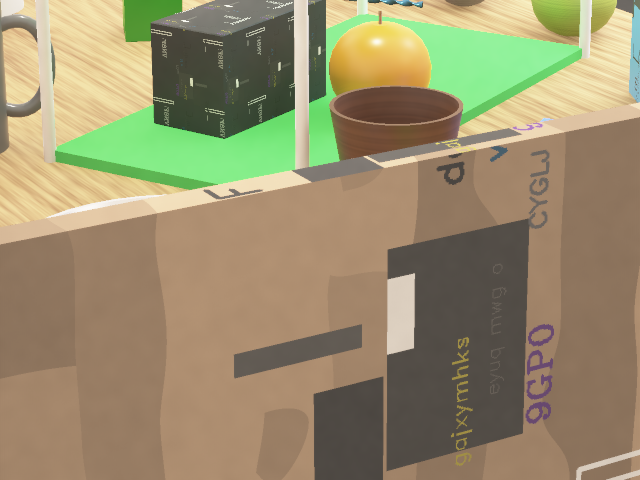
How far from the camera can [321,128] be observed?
5.163 ft

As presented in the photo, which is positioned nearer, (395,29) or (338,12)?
(395,29)

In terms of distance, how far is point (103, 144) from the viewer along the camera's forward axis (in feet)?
5.059

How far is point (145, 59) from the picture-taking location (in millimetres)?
1778

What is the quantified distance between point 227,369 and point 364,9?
90.3 cm

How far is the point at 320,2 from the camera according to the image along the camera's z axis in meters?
1.616

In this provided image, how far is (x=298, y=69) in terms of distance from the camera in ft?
4.558

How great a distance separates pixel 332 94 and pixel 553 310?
577mm

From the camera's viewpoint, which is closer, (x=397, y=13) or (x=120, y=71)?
(x=120, y=71)

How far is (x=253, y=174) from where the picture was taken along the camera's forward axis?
1.478 meters

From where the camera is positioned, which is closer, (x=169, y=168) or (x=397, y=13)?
(x=169, y=168)

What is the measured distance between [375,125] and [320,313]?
1.156 feet

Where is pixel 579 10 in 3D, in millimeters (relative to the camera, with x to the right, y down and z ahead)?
(218, -193, 1797)

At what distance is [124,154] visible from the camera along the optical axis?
1.521 meters

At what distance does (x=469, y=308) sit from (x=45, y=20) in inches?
20.82

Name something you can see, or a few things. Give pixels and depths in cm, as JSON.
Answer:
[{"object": "box", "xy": [232, 64], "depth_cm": 154.0}]

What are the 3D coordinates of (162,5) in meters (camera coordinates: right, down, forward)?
(-0.134, -0.199, 1.820)

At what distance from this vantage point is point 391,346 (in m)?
1.060
